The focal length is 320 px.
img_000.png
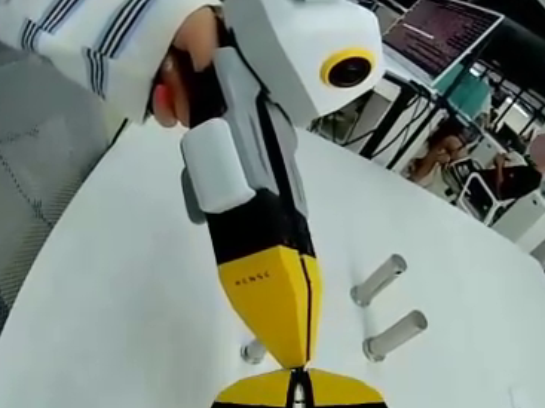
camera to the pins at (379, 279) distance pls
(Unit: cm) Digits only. 27.9
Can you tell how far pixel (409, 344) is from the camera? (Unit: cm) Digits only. 28.4
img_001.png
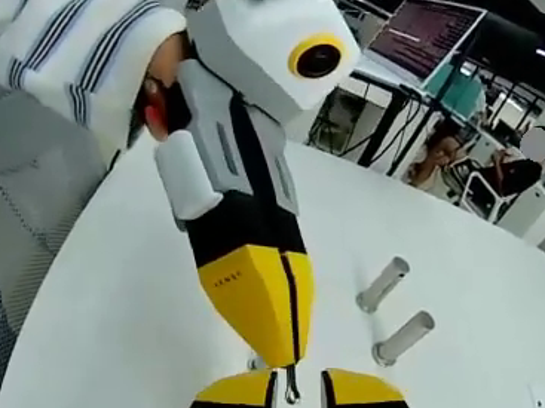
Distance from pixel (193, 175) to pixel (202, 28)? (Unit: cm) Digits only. 7.3
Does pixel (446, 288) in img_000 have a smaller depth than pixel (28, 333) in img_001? No
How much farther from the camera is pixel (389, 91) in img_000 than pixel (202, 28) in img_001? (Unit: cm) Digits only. 170.2
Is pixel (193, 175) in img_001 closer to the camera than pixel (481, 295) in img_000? Yes
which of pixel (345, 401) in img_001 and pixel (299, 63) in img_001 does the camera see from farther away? pixel (299, 63) in img_001
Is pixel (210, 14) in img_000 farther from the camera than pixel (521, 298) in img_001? No
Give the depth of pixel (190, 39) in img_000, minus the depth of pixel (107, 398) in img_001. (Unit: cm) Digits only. -2.1
